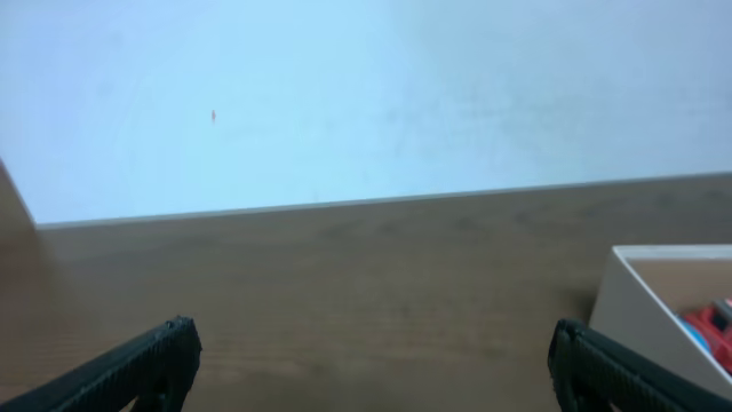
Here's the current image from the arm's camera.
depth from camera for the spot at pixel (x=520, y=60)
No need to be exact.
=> About 556 millimeters.
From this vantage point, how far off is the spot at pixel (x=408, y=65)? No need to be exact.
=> About 554 millimeters.
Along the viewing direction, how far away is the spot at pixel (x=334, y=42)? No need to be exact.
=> About 538 millimeters.
